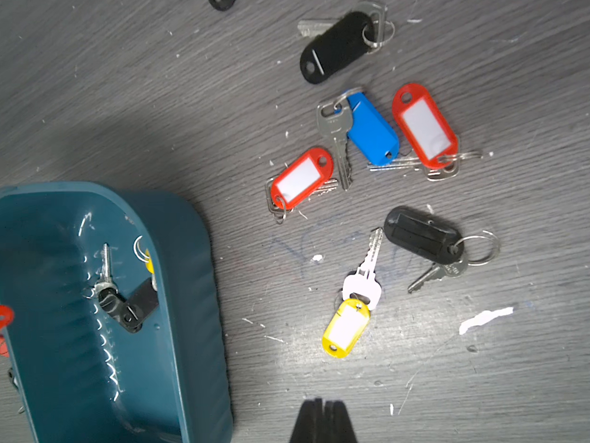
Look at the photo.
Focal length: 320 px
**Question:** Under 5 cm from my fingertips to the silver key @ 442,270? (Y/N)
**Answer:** N.

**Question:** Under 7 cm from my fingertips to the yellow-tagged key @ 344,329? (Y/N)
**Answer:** N.

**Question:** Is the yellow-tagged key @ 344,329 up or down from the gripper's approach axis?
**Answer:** Down.

